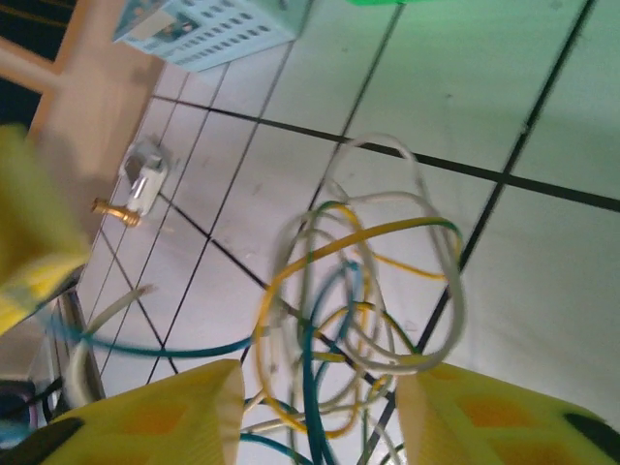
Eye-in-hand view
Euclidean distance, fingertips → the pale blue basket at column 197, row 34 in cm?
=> About 31.2 centimeters
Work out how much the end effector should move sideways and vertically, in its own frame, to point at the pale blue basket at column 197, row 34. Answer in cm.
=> Left 9.6 centimeters and up 8.2 centimeters
